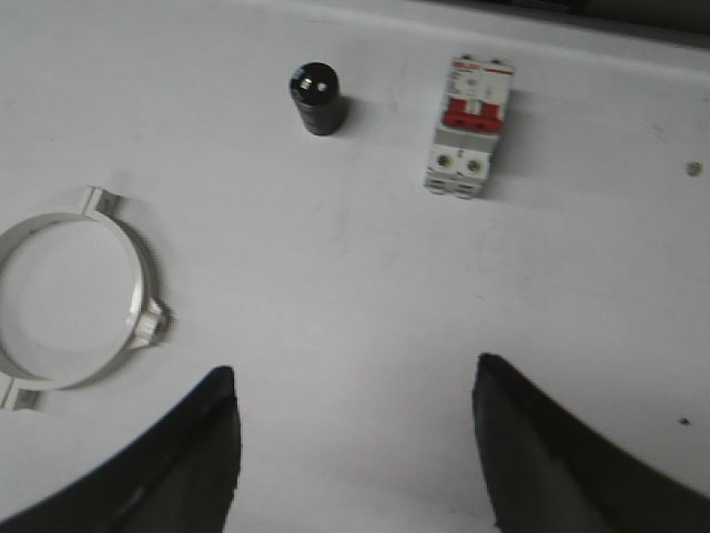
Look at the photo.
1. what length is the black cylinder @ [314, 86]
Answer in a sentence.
Tip to tip, the black cylinder @ [314, 86] measures about 4.7 cm.
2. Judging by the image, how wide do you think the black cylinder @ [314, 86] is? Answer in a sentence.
Width-wise, the black cylinder @ [314, 86] comes in at 2.7 cm.
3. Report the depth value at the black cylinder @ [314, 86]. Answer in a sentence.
In this image, the depth of the black cylinder @ [314, 86] is roughly 33.2 cm.
